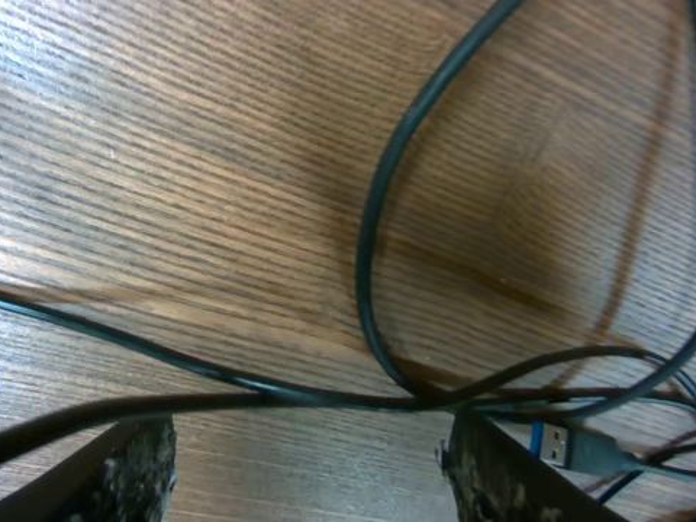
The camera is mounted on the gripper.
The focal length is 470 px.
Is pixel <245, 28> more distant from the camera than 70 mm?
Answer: yes
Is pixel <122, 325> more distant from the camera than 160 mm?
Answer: no
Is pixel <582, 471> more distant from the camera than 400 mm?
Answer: no
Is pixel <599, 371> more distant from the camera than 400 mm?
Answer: no
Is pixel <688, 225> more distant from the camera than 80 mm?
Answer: yes
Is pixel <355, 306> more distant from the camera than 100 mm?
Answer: yes
